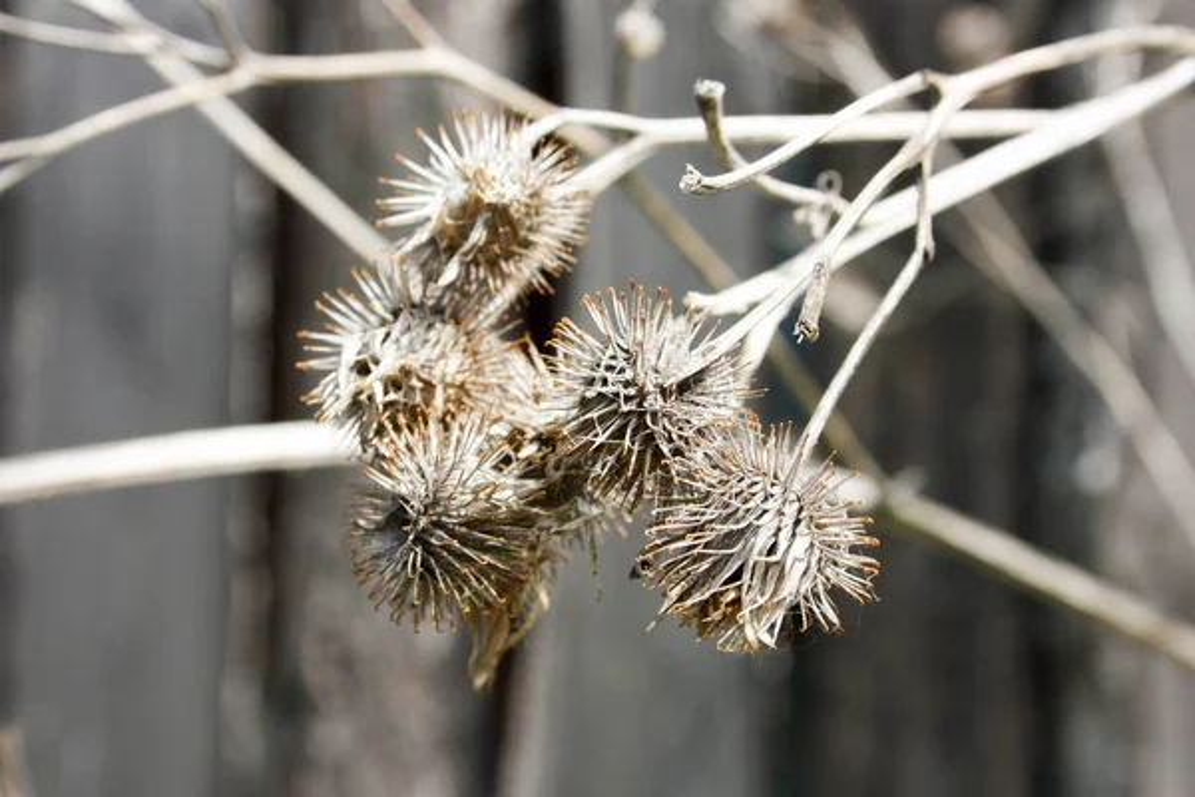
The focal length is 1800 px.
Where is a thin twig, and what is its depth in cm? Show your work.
Position in the image: (805, 140)
Edge pixels: (686, 192), (929, 76)
Span in pixels = sqrt((929 - 686)^2 + (192 - 76)^2) = 269 px
True span: about 2.6 cm
Distance = focal length * true span / span in pixels = 1800 * 2.6 / 269 = 17.4 cm
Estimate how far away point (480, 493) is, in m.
0.20
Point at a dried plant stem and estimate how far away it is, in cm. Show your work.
Position in the image: (875, 319)
Edge pixels: (799, 467), (931, 148)
Span in pixels = sqrt((931 - 799)^2 + (467 - 148)^2) = 345 px
True span: about 3.3 cm
Distance = focal length * true span / span in pixels = 1800 * 3.3 / 345 = 17.2 cm
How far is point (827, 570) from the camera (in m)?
0.18
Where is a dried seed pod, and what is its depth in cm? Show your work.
Position in the image: (755, 542)
Edge pixels: (676, 473), (839, 626)
Span in pixels = sqrt((839 - 676)^2 + (626 - 473)^2) = 224 px
True span: about 2.3 cm
Distance = focal length * true span / span in pixels = 1800 * 2.3 / 224 = 18.5 cm
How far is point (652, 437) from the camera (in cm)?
19.0
